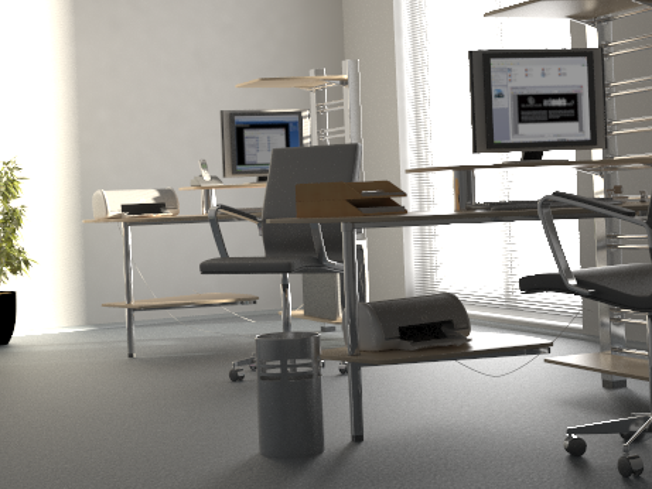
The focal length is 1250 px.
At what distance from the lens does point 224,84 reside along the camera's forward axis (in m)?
8.66

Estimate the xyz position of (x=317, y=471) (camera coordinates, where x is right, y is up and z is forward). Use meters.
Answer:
(-0.02, -0.66, 3.69)

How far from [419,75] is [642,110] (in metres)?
2.55

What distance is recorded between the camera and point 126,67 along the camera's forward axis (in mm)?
8382

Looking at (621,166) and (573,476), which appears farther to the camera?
(621,166)

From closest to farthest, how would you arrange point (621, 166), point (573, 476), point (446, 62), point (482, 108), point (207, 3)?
point (573, 476)
point (482, 108)
point (621, 166)
point (446, 62)
point (207, 3)

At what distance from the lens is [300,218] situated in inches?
166

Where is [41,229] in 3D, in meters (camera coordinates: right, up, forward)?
(-1.84, 0.10, 8.18)

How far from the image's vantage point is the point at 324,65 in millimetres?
8963

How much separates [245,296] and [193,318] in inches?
70.4

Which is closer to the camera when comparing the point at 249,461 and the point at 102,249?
the point at 249,461

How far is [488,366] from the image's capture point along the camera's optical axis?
569 cm

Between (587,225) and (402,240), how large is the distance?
210 cm

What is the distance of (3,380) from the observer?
5985mm

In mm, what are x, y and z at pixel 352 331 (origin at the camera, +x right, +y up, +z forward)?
(88, -282, 4087)

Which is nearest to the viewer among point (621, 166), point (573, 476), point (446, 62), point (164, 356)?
point (573, 476)

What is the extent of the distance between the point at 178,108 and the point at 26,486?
5120mm

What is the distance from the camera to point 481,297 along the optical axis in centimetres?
777

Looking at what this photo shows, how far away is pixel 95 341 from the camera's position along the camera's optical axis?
7.55m

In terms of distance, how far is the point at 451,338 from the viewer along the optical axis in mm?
4321

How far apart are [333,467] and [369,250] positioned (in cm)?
513

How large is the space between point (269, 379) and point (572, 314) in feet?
10.4

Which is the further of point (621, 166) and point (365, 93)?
point (365, 93)
